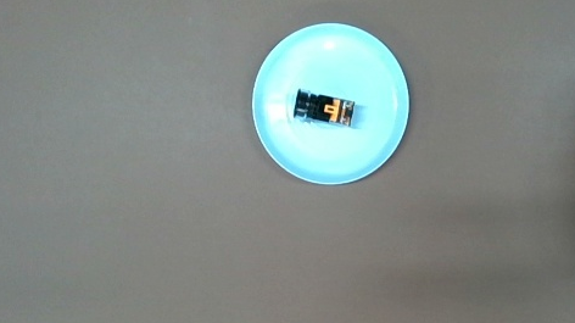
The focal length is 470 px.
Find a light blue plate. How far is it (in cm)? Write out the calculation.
Location: (340, 61)
Opposite edges: (330, 23), (330, 183)
Size in pixels = 183 − 23 = 160 px
Real size ≈ 18.5 cm
Distance from the camera = focal length × real size / size in pixels = 470 × 18.5 / 160 = 54.3 cm
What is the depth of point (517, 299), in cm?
61.0
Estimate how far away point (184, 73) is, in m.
0.573
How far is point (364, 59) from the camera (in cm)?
55.7
